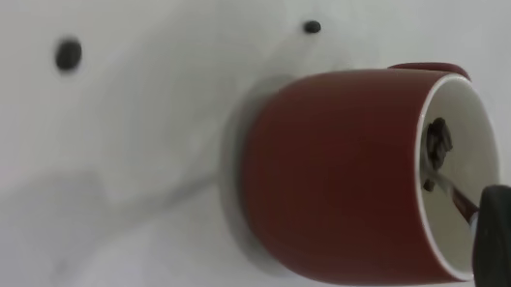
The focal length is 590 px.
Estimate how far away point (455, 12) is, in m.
0.448
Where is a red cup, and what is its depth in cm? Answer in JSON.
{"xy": [339, 207], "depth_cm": 21.4}
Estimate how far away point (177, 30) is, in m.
0.235
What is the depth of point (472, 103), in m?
0.249
